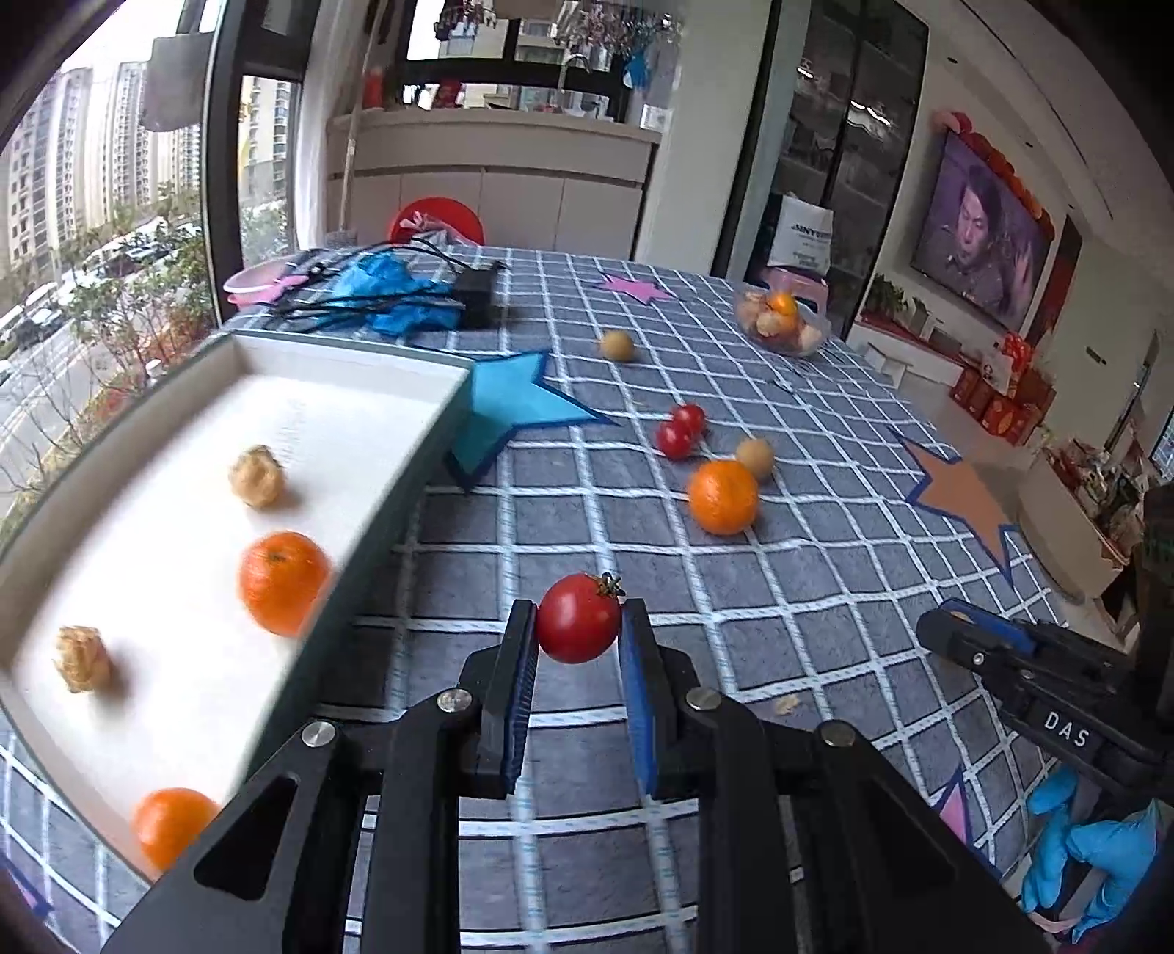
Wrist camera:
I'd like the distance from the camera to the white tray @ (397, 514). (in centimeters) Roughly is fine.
Its depth is about 18 centimeters.
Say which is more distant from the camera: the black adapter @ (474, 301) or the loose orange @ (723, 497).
The black adapter is farther.
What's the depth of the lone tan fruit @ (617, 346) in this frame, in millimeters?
The lone tan fruit @ (617, 346) sits about 337 millimeters away.
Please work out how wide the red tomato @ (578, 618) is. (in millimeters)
Probably around 22 millimeters.
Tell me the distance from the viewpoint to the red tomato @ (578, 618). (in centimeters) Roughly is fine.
11 centimeters.
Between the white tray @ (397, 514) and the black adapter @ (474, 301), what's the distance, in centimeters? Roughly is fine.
I'd say 23 centimeters.
